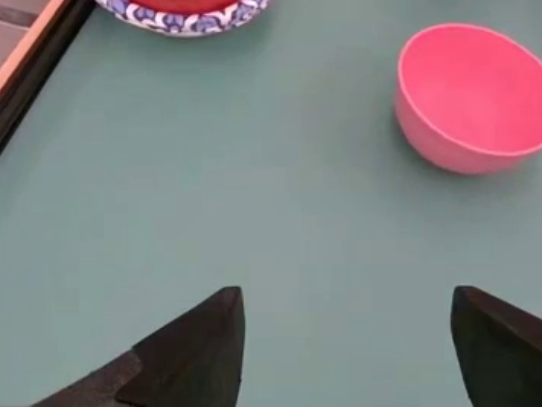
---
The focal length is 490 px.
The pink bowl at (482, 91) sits 0.477 m from the camera.
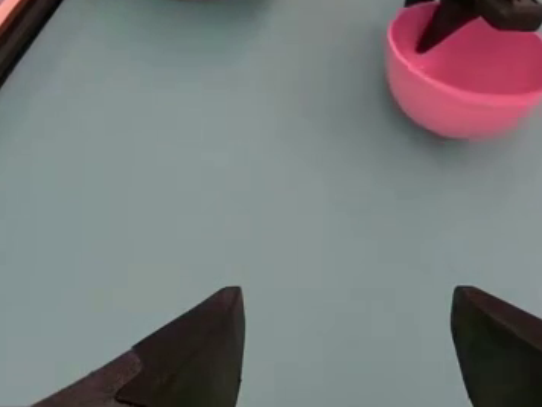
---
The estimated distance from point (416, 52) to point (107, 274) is 0.331 m.
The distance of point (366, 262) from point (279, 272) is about 0.072 m.
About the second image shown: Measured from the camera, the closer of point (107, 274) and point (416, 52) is point (107, 274).
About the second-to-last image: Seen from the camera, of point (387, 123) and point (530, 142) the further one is point (387, 123).
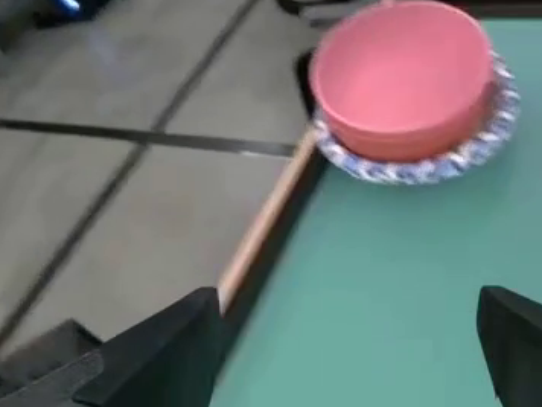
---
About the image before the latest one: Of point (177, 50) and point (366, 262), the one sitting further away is point (177, 50).
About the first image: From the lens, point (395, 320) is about 0.381 m away.
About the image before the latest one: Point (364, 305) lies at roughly 0.376 m from the camera.
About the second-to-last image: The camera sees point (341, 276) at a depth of 0.386 m.
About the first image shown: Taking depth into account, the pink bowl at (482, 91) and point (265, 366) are 0.334 m apart.
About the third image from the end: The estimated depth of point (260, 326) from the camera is 0.370 m.
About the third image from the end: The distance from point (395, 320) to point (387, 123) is 0.205 m.
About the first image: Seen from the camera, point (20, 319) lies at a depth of 0.357 m.
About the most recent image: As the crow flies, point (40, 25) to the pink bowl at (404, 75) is 2.976 m.
